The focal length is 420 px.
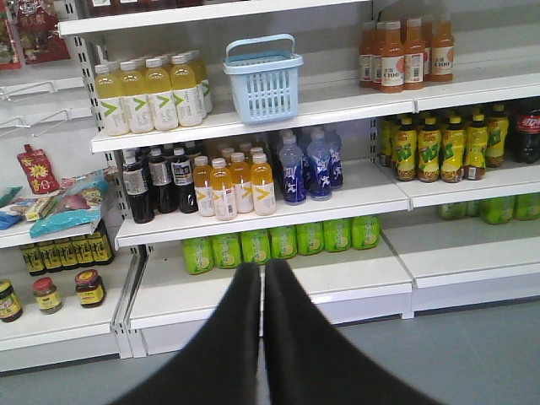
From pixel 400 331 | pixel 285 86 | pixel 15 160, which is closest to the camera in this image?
pixel 285 86

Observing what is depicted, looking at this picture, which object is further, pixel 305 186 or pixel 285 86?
pixel 305 186

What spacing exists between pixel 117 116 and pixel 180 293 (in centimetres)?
60.7

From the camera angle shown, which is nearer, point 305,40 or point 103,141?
point 103,141

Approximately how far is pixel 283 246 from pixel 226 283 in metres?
0.227

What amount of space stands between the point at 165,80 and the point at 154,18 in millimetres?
152

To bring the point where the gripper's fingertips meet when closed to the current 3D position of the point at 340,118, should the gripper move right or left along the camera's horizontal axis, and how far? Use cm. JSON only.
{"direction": "right", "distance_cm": 22.1}

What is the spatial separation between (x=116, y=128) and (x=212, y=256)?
0.563 m

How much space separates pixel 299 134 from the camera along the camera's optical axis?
1.306 m

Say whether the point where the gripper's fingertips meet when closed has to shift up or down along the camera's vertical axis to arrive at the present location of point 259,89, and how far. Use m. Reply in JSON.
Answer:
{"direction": "up", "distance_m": 0.274}

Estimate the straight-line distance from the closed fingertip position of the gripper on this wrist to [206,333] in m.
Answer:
0.041

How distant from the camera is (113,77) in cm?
108.7

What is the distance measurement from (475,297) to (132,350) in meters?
1.104

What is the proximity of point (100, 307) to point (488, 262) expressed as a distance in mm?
1243

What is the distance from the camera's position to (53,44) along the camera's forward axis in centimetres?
127.0

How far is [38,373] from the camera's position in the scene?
1325 millimetres

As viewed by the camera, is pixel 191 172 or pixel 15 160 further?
pixel 15 160

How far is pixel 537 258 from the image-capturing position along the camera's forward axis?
1.322m

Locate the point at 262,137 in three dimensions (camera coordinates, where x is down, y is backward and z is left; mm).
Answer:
(-157, -1350, -10)

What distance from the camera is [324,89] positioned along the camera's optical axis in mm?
1396

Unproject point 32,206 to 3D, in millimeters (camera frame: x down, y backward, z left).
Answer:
(62, -1311, 710)

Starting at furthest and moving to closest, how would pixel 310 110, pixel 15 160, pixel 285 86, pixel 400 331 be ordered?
pixel 15 160 > pixel 400 331 > pixel 310 110 > pixel 285 86

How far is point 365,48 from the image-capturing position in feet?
4.327

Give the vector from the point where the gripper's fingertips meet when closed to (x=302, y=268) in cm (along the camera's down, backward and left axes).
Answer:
(23.6, -122.2, -13.8)

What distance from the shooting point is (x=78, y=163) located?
1.483 metres

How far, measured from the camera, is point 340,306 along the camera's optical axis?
1282 mm

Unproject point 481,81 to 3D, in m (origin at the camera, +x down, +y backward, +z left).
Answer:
(-0.312, -1.241, -0.657)
